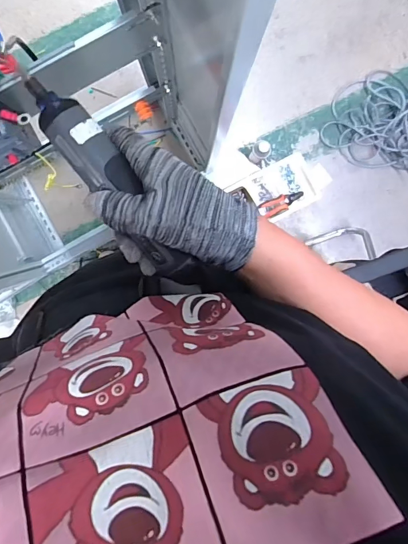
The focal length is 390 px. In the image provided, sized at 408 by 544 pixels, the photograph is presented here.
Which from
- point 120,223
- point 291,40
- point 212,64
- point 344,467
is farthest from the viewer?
point 291,40

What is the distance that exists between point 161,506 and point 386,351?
0.22m

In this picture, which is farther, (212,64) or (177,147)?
(177,147)

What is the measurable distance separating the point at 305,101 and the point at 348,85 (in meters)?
0.16

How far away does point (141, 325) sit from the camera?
0.830 ft

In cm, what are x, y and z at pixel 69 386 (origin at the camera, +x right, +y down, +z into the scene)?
(-6.7, 5.4, 19.8)

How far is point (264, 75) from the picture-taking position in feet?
3.79

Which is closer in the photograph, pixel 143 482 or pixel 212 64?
pixel 143 482

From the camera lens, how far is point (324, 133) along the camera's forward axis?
1.24 meters

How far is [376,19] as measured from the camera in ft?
3.79

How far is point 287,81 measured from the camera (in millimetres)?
1176

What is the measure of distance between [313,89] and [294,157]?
23.1 centimetres

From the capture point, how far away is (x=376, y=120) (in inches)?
47.28

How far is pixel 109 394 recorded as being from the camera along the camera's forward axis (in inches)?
7.66

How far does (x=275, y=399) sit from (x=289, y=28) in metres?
1.27

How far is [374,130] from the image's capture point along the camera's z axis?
120.3 centimetres

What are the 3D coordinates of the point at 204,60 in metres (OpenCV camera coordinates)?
(0.000, -0.545, 0.922)

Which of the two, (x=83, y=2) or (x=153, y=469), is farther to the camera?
(x=83, y=2)

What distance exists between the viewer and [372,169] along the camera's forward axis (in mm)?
1261

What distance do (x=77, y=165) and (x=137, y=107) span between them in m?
0.66

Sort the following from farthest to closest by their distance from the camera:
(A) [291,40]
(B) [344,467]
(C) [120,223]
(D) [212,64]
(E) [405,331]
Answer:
(A) [291,40]
(D) [212,64]
(E) [405,331]
(C) [120,223]
(B) [344,467]

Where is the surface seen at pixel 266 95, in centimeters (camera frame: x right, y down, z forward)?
(20.0, -57.7, 119.2)

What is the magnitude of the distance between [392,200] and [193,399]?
1.29 meters
